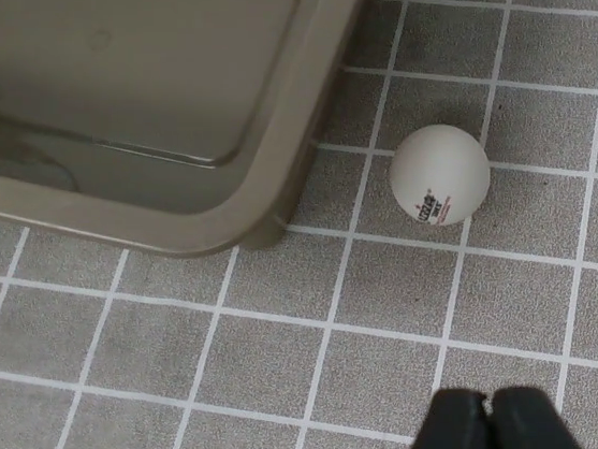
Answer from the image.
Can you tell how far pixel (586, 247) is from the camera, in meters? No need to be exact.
Around 0.38m.

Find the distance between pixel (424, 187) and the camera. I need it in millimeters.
Around 369mm.

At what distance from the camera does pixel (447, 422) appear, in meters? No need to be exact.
Around 0.10m.

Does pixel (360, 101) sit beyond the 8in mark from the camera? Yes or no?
Yes.

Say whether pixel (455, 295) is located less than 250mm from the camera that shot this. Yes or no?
No.

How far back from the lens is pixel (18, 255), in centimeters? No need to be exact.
Around 46cm.

